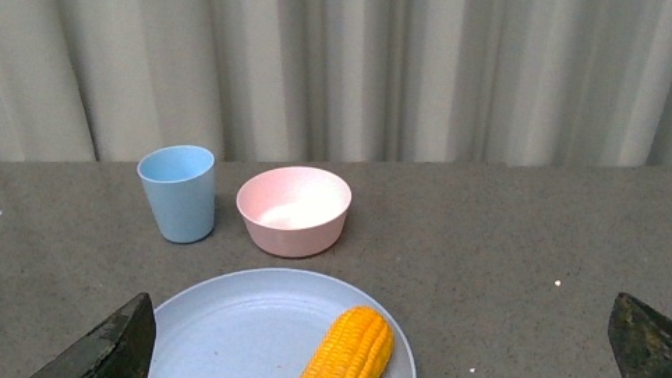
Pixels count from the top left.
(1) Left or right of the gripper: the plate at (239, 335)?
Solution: Should be left.
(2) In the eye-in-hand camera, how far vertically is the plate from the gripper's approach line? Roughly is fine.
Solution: About 274 mm down.
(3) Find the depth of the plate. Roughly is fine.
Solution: The depth is 464 mm.
